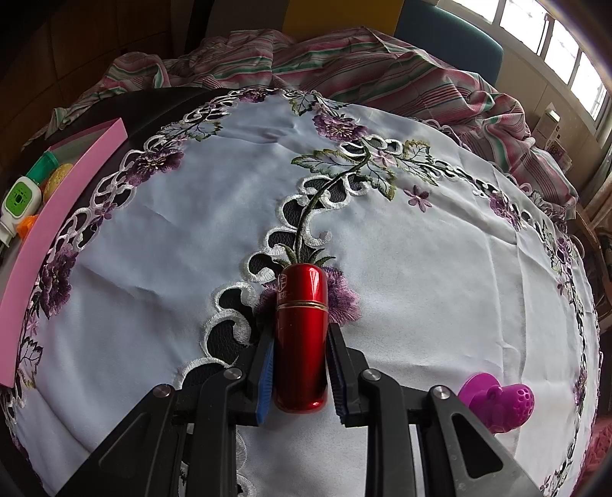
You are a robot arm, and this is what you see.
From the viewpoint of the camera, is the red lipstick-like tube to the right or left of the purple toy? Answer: left
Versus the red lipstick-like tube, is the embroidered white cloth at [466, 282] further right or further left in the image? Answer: right
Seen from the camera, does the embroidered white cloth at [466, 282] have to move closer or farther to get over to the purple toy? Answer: closer
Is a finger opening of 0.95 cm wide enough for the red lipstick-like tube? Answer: No
